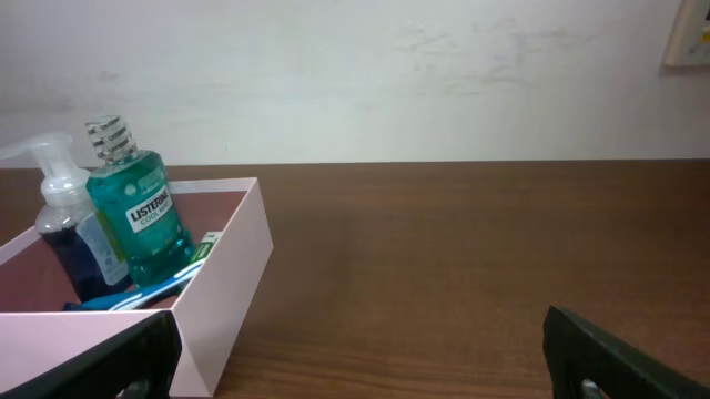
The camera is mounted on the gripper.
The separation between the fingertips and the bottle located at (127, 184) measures three hundred sixteen millimetres.
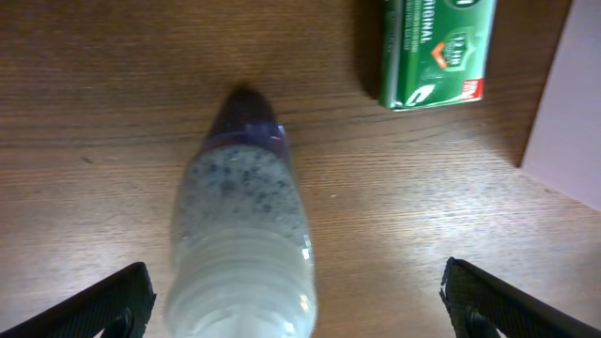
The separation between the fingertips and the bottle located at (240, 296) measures twenty-six millimetres.
